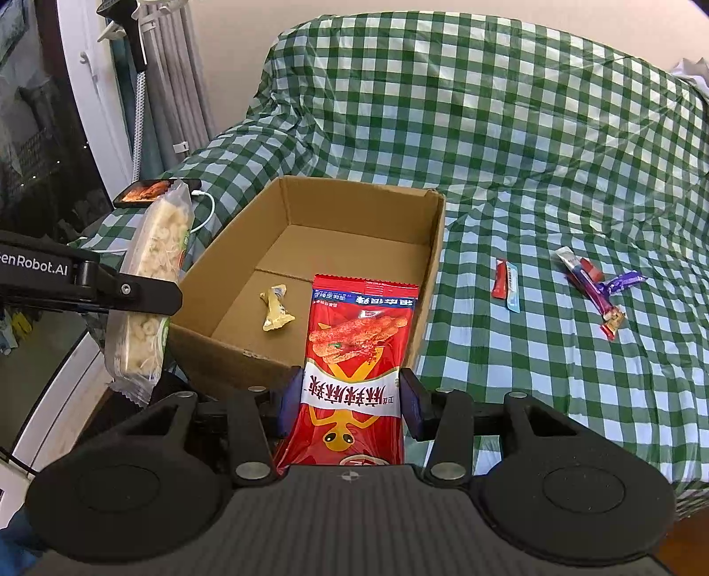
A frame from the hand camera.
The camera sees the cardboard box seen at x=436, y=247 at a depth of 384 millimetres.
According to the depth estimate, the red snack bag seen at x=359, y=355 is 151 millimetres from the camera.
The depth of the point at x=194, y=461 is 55 millimetres.
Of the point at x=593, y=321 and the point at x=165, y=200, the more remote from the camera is the point at x=593, y=321.
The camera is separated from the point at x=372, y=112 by 694 millimetres.
